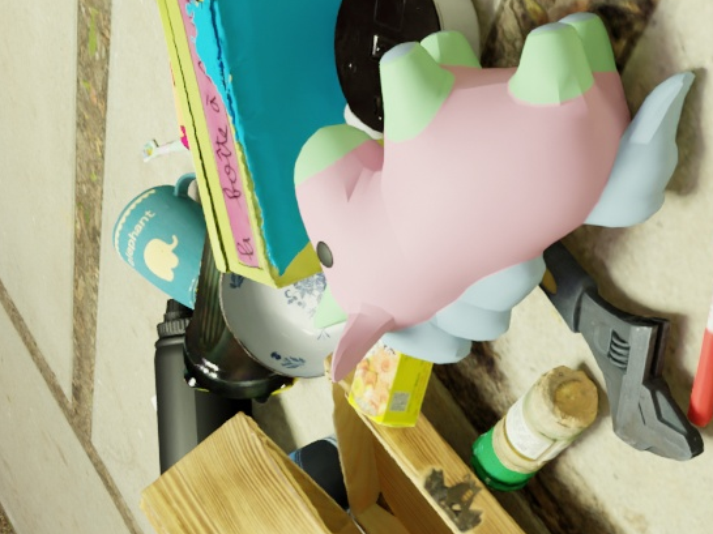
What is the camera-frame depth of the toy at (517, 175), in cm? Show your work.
Edges: (293, 172), (674, 172)
Physical span across the view: about 19.2 cm
Span in pixels = 674 - 293 = 381 px
Focal length: about 1200 px
Distance = focal length * physical span / span in pixels = 1200 * 19.2 / 381 = 60.5 cm
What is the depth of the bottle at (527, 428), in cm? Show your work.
Edges: (483, 482), (590, 376)
Physical span across the view: about 9.1 cm
Span in pixels = sqrt((590 - 483)^2 + (482 - 376)^2) = 151 px
Distance = focal length * physical span / span in pixels = 1200 * 9.1 / 151 = 72.3 cm
